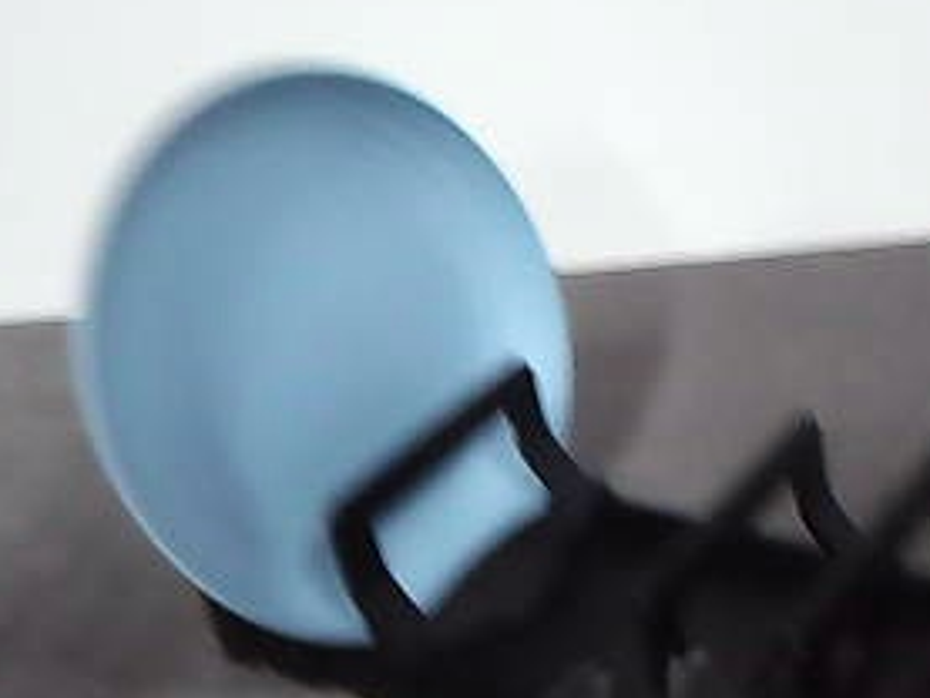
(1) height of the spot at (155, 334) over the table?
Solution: about 132 millimeters
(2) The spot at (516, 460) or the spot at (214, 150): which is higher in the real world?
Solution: the spot at (214, 150)
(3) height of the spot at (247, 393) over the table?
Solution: about 97 millimeters
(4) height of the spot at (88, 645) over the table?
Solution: about 0 millimeters
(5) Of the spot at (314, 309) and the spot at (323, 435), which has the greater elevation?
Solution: the spot at (314, 309)
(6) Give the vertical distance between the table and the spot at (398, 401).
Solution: about 66 millimeters
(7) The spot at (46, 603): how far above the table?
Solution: about 0 millimeters
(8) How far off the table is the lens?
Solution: about 333 millimeters
